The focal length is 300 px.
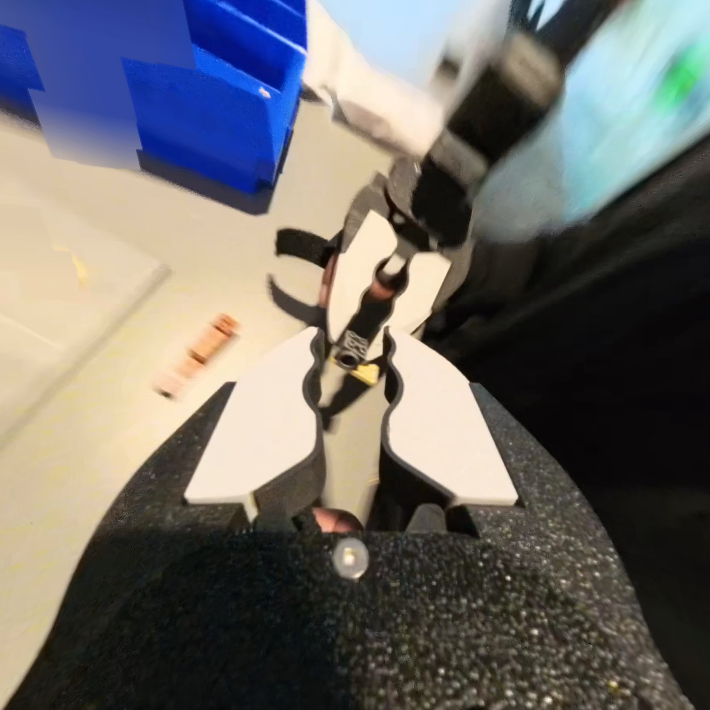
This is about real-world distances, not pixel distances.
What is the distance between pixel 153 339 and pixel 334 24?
0.467 metres

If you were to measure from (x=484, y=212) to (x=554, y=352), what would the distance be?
1.905 meters

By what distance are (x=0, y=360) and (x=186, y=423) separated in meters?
0.203

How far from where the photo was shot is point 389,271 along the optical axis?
0.768 ft

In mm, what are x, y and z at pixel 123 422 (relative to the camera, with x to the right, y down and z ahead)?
(-157, 45, 201)

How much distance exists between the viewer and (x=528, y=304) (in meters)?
0.296

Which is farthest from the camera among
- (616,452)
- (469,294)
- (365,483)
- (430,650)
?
(469,294)

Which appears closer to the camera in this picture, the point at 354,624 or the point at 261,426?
the point at 354,624

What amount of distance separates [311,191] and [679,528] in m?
0.408

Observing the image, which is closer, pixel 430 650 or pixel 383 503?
pixel 430 650

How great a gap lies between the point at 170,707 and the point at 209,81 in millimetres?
310

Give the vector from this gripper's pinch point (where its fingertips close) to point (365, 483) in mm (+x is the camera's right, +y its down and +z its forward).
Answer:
(10, 121, 113)

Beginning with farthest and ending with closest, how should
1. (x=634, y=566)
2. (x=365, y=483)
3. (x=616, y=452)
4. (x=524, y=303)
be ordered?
(x=524, y=303), (x=365, y=483), (x=616, y=452), (x=634, y=566)

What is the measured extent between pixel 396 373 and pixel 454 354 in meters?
0.265

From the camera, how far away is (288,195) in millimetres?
332

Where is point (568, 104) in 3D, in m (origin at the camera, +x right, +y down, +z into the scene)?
(2.180, -2.557, 3.035)

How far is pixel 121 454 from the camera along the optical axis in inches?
7.66

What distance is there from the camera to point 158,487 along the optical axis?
63 millimetres

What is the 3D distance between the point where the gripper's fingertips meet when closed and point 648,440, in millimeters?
197

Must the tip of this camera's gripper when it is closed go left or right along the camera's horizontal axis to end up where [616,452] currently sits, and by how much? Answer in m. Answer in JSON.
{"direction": "right", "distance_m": 0.171}

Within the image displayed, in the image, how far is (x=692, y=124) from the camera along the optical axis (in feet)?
7.872

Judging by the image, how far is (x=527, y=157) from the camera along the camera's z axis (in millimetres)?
2553

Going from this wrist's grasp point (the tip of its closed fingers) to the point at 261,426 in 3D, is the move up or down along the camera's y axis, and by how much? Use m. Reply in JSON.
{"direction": "down", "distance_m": 0.030}

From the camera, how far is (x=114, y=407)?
0.202m

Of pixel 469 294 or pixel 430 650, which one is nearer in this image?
pixel 430 650

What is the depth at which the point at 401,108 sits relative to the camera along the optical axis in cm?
42.1

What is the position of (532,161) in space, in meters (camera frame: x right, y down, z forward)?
(1.529, -1.666, 2.563)
